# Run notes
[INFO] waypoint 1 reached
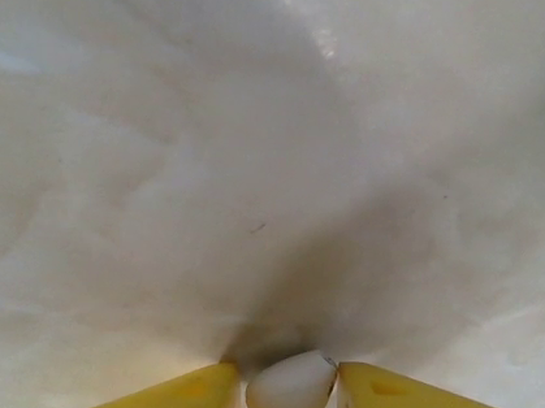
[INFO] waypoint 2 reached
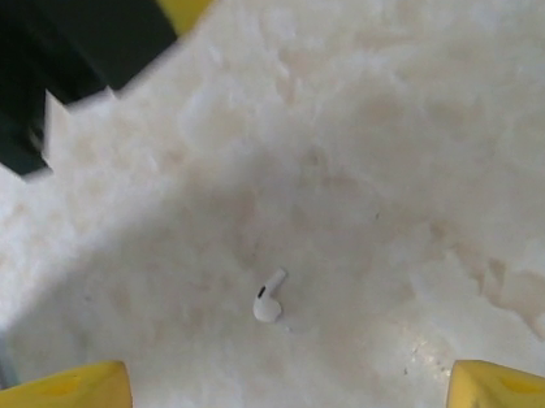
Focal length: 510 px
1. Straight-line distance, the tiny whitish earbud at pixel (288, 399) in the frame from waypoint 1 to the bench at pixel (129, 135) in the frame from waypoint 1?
approximately 5.1 cm
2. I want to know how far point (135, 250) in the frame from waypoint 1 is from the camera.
approximately 6.8 cm
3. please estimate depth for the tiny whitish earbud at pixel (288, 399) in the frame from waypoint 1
approximately 8.4 cm
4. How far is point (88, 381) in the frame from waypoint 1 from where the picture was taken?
approximately 8.3 cm
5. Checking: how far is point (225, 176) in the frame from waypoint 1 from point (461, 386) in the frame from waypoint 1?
approximately 8.7 cm
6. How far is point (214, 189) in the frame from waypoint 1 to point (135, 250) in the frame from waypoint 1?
approximately 1.4 cm
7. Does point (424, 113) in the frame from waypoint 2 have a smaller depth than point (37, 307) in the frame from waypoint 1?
no
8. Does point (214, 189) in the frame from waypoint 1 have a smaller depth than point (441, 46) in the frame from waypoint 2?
yes
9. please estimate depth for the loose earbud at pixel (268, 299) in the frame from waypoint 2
approximately 30.3 cm
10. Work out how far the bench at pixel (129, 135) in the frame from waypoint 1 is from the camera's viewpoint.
approximately 5.8 cm
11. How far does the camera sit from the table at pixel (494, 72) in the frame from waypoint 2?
approximately 30.3 cm
